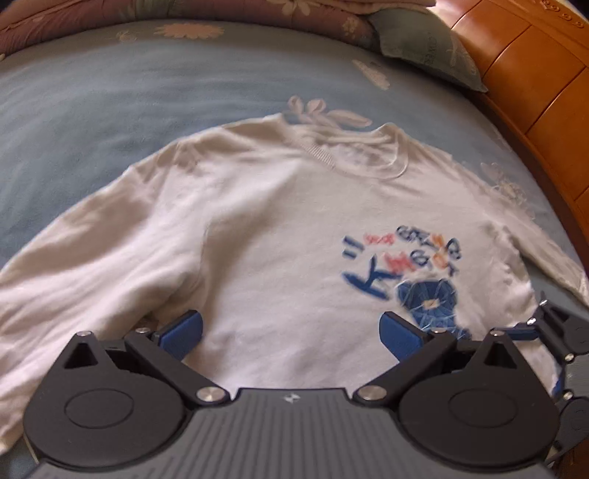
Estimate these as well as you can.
<question>What's the distance to the white long-sleeved shirt at (265, 258) from the camera position?</question>
<answer>about 18.8 centimetres</answer>
<question>Estimate how far from the lens the pale blue flowered bedsheet at (110, 92) is.</question>
<answer>about 24.0 centimetres</answer>
<question>Depth of pixel (291, 329) from the viewer?</question>
<answer>about 16.6 centimetres</answer>
<question>In this picture, how far from the camera is pixel (225, 41)?</question>
<answer>about 39.8 centimetres</answer>
<question>Depth comparison between pixel (195, 287) and pixel (397, 149): which is farther?</question>
<answer>pixel (397, 149)</answer>
<question>Is pixel (255, 349) or is pixel (377, 314) the farther one from the camera?</question>
<answer>pixel (377, 314)</answer>
<question>Compute the depth of pixel (64, 184) in camera coordinates.</question>
<answer>about 16.5 centimetres</answer>
